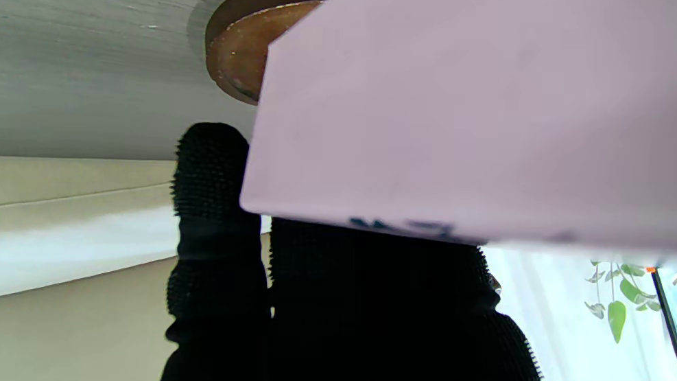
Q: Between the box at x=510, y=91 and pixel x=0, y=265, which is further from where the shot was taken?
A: pixel x=0, y=265
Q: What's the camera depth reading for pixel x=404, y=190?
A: about 7.1 cm
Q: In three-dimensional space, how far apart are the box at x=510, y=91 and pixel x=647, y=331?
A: about 109.5 cm
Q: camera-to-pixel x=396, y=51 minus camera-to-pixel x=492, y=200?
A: about 2.1 cm
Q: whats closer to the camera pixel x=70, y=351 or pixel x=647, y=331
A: pixel x=70, y=351
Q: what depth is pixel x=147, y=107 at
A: about 28.1 cm
